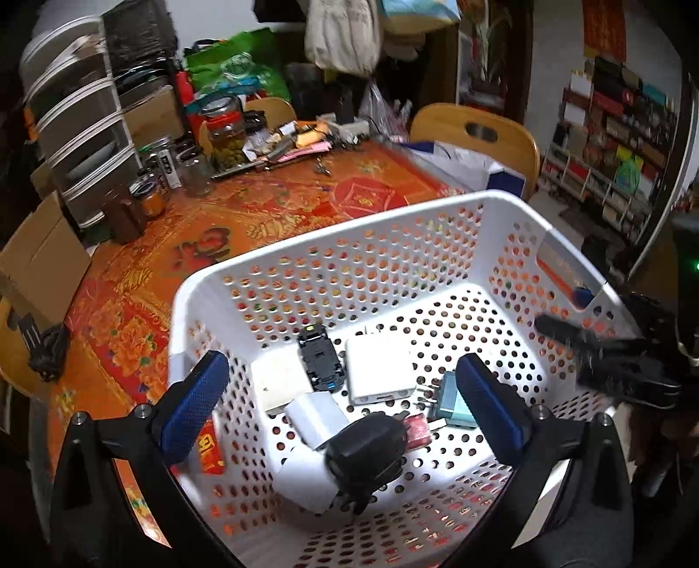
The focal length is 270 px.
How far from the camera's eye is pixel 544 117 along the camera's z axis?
187.5cm

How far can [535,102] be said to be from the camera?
190.1 cm

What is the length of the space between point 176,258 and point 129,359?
0.630 ft

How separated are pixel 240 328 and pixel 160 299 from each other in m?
0.214

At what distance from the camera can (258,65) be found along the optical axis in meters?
0.796

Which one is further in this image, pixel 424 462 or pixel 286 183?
pixel 286 183

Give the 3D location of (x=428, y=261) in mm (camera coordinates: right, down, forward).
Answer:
(86, -14, 259)

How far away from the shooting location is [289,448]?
0.195m

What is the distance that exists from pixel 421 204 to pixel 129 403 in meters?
0.395

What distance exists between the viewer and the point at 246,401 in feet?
0.678

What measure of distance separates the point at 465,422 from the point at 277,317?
189 mm

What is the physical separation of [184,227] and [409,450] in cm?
51.4

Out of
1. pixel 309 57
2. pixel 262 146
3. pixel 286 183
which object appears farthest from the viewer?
pixel 309 57

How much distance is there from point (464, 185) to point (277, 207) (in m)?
0.366

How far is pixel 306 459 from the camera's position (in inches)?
6.51

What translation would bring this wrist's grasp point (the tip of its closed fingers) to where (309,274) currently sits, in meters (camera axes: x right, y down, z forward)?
(-0.027, -0.036, 0.090)

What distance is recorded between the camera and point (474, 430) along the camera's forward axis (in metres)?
0.186

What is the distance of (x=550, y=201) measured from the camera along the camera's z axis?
1.813m

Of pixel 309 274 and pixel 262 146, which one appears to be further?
pixel 262 146

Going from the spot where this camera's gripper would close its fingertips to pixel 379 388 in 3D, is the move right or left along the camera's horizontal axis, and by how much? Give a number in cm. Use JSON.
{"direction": "right", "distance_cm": 3.0}

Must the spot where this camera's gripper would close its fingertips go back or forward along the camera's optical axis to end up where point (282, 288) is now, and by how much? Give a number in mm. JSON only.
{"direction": "forward", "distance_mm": 88}

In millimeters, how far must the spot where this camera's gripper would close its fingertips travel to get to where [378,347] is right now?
102

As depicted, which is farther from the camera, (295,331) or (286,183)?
(286,183)

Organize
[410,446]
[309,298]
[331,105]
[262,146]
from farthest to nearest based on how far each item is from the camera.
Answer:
[331,105], [262,146], [309,298], [410,446]

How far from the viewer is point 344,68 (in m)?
0.676

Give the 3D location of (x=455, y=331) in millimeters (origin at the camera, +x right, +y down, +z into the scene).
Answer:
(117, 57, 256)

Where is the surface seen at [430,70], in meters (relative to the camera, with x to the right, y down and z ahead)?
(0.683, -1.591, 1.553)
